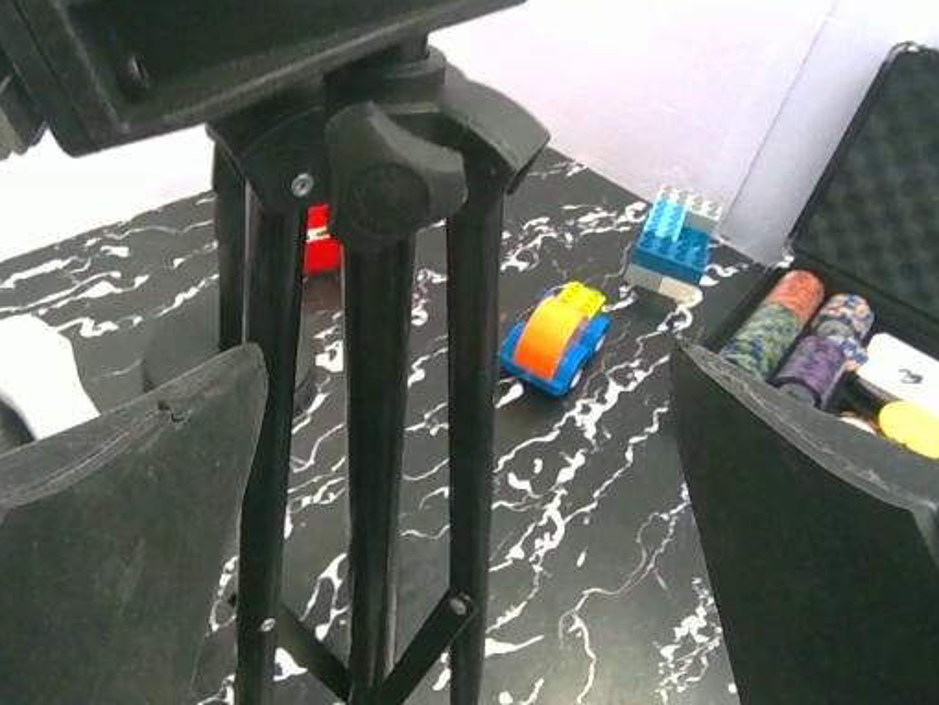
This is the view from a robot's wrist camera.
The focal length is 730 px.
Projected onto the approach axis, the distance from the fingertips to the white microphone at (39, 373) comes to 149 mm.
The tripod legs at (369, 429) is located 52 mm from the end effector's fingertips.
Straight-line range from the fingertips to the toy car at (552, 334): 370 mm.
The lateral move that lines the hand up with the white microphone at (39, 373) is 257 mm left.
